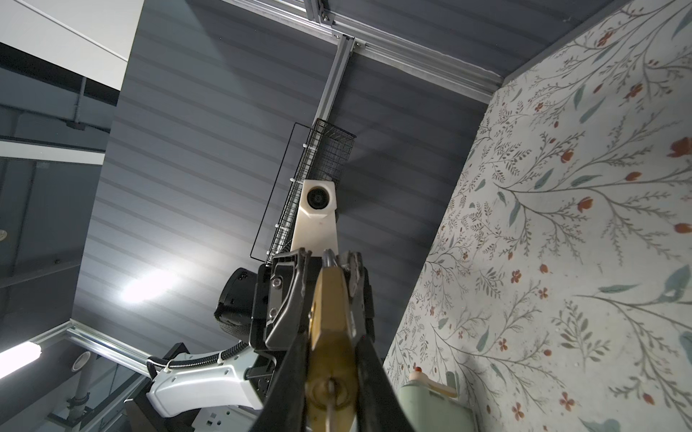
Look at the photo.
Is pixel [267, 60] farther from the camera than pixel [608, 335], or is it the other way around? pixel [267, 60]
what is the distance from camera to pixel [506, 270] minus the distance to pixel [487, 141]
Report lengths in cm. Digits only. -17.4
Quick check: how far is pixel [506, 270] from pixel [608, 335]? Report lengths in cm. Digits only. 13.4
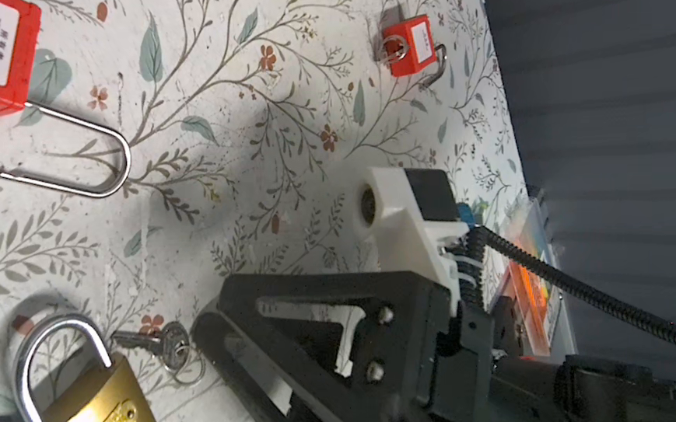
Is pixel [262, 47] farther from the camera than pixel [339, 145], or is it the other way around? pixel [339, 145]
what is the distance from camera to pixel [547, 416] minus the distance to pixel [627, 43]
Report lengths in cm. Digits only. -40.4
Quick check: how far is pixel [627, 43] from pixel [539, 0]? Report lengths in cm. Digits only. 9.9
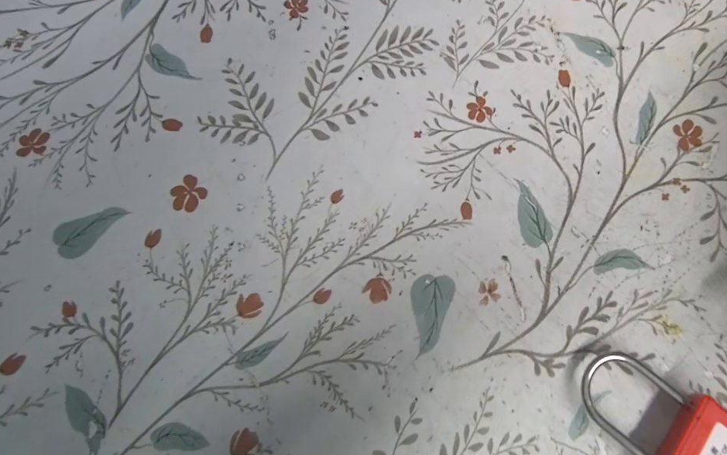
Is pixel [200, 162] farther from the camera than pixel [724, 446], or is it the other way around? pixel [200, 162]
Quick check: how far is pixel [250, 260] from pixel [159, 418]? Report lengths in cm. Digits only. 6.8
